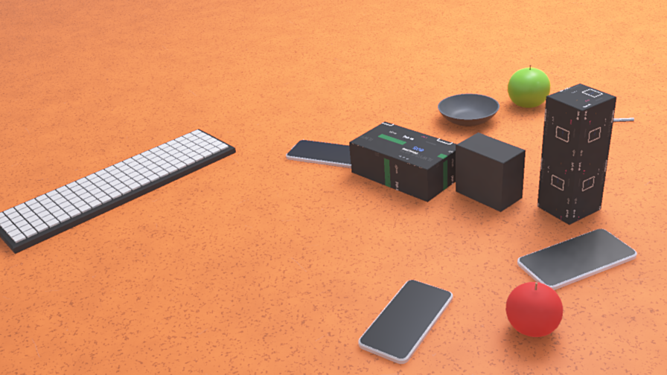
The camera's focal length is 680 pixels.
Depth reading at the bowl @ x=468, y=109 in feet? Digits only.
4.5
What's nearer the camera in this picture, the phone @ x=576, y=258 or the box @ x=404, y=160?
phone
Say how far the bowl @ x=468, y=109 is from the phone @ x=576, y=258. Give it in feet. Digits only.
1.7
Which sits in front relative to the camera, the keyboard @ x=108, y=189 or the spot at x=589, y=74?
keyboard @ x=108, y=189
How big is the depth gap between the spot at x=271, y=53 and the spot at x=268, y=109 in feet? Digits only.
1.0
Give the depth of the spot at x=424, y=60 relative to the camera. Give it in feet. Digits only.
5.4
